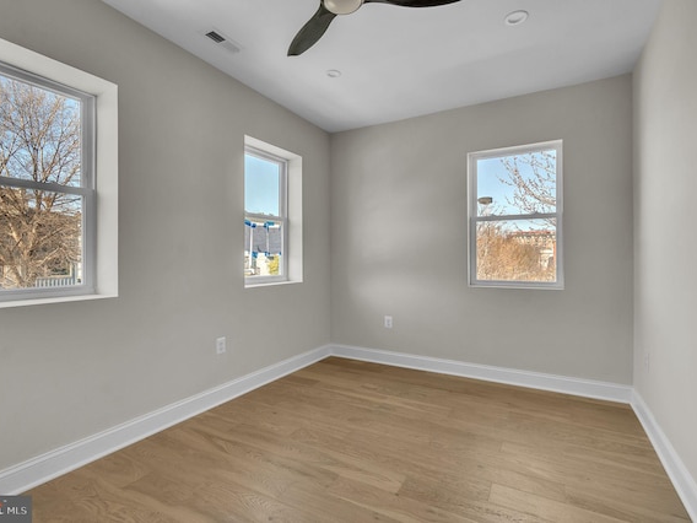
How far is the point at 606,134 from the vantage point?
2974 millimetres

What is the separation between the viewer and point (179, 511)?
163 cm

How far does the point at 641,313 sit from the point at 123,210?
140 inches

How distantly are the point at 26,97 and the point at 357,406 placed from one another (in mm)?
2808

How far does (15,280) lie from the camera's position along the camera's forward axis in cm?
186

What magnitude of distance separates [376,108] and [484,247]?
1678 mm

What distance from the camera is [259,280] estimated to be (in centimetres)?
349

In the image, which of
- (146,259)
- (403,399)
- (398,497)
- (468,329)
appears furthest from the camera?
(468,329)

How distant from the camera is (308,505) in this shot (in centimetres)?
169

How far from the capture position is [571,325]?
313 centimetres

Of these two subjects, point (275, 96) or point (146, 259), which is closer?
point (146, 259)

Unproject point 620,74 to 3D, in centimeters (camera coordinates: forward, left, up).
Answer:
(292, -211, 146)

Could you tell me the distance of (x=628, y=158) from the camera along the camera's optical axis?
2910 mm

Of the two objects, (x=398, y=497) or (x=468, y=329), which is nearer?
(x=398, y=497)

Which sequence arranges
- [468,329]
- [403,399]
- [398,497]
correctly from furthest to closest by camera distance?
1. [468,329]
2. [403,399]
3. [398,497]

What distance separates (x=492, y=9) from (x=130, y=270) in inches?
104

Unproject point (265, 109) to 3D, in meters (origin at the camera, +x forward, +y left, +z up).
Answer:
(3.29, 0.74, 1.36)

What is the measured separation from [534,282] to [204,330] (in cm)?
281

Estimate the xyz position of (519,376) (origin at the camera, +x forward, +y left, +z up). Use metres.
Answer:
(3.31, -1.52, -1.02)

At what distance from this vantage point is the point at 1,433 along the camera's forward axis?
5.54ft

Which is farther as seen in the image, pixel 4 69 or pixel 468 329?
pixel 468 329

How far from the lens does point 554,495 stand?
5.84 feet

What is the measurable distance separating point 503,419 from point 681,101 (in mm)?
2114
